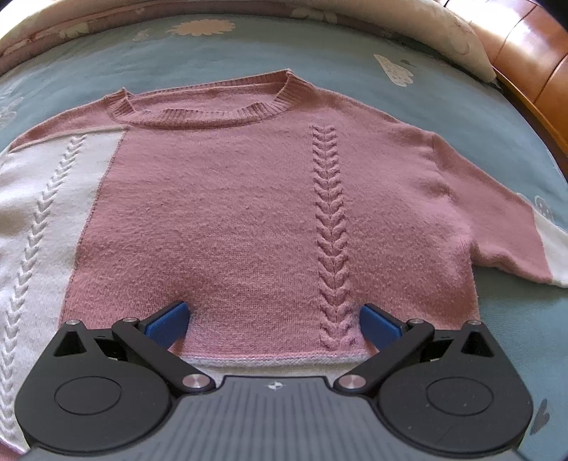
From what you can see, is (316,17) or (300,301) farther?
(316,17)

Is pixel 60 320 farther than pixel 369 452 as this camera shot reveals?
Yes

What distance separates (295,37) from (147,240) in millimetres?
464

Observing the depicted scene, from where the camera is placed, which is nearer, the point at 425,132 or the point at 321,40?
the point at 425,132

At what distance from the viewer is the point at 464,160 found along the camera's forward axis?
229mm

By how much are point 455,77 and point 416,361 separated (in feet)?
2.240

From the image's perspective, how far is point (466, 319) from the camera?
135 millimetres

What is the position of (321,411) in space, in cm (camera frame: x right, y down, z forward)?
(1.0, 3.7, 4.8)

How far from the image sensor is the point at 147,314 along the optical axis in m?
0.132

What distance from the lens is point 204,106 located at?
233 mm

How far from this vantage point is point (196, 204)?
172mm

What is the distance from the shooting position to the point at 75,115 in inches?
8.36

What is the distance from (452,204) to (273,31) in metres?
0.466

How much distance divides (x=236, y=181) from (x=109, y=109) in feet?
0.634

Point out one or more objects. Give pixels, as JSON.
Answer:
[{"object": "wooden headboard", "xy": [532, 60]}]

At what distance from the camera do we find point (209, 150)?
199 millimetres

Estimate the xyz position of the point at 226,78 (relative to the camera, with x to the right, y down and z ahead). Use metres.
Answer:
(-0.059, -0.196, 0.270)

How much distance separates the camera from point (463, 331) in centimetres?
7.2
